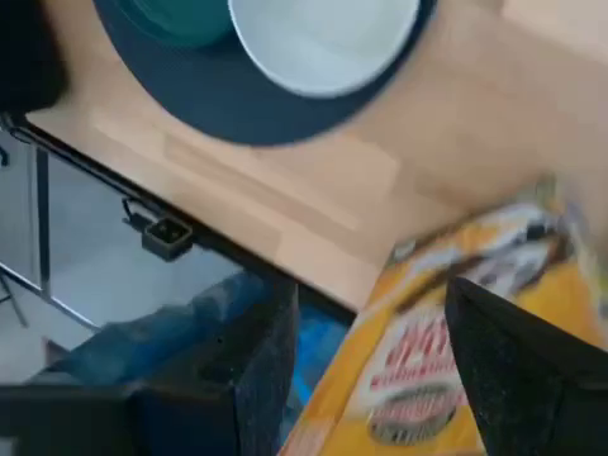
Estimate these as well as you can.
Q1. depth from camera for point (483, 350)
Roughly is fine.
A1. About 3 inches from the camera.

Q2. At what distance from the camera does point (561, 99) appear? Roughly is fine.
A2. Approximately 12 inches.

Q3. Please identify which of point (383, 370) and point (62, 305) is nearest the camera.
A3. Point (383, 370) is nearer.

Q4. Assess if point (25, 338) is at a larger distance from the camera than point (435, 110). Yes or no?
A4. Yes.

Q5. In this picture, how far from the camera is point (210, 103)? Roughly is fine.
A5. Somewhere near 18 inches.

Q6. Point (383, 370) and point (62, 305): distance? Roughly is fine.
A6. That's roughly 110 inches.

